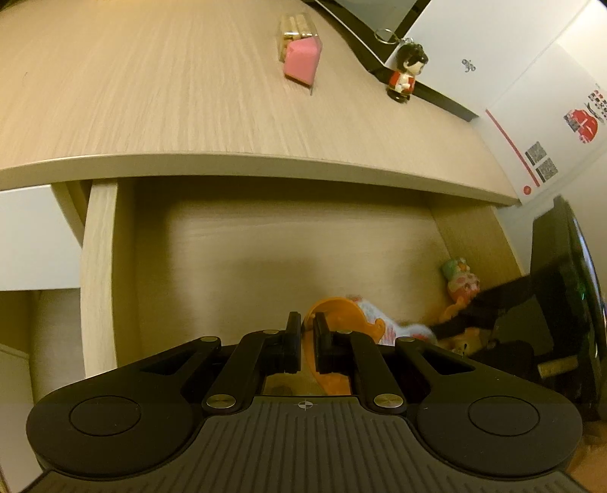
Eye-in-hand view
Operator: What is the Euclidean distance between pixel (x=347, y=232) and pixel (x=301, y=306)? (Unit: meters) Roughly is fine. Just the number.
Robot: 0.10
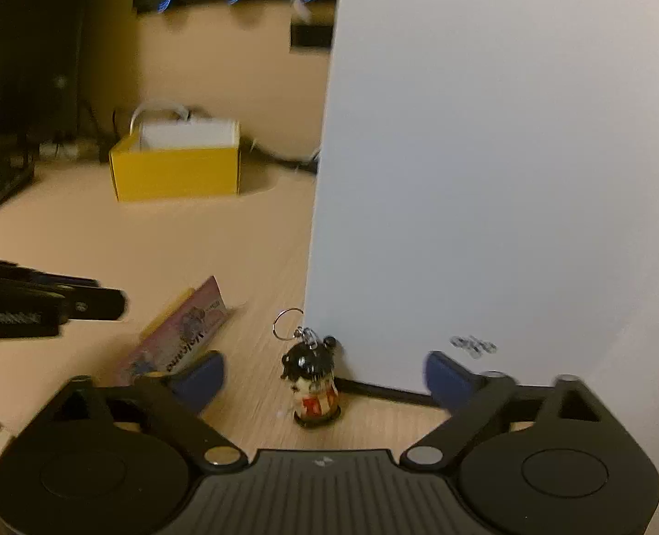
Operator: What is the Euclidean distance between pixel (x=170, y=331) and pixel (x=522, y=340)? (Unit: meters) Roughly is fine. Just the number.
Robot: 0.24
